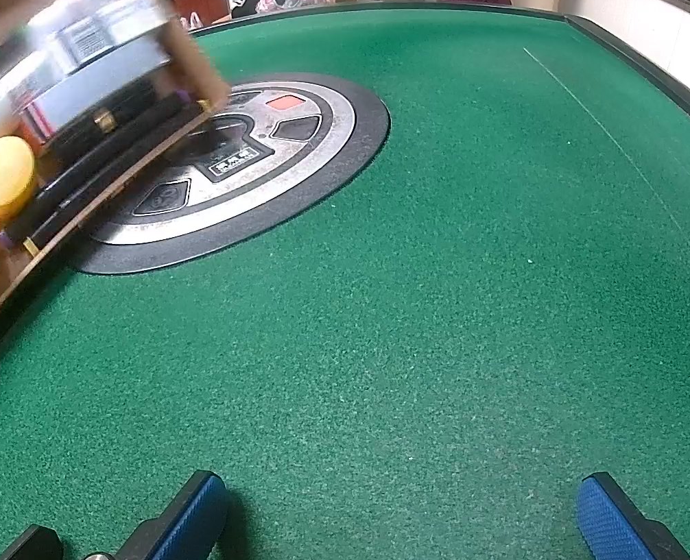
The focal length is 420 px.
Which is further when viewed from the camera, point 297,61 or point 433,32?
point 433,32

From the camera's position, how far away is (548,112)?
0.804ft

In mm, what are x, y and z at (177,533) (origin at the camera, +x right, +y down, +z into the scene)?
(-40, 54, 77)

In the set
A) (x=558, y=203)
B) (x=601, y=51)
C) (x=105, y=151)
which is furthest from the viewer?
(x=601, y=51)

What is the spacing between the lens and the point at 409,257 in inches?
6.33

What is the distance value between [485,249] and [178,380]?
124 millimetres

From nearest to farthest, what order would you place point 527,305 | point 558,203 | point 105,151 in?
point 527,305 < point 558,203 < point 105,151

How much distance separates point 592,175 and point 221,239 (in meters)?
0.19

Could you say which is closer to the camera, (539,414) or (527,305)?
(539,414)

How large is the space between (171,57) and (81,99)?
6.5 cm

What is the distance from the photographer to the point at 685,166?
20.5 centimetres

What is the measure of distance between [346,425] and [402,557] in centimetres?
4.2

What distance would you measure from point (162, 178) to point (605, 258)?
0.23 meters

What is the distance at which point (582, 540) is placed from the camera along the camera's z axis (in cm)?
8.5

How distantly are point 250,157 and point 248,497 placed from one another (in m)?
0.18

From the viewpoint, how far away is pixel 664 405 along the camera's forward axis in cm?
10.6

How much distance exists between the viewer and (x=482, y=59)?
0.32m

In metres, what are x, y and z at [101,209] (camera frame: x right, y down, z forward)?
(-0.147, -0.048, 0.223)

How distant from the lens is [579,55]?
35.1cm

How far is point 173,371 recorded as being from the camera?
0.449 feet

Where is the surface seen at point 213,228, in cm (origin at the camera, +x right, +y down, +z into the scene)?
(-6.1, -2.5, 18.8)

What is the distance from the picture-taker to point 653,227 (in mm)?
164

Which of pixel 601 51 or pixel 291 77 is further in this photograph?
pixel 601 51
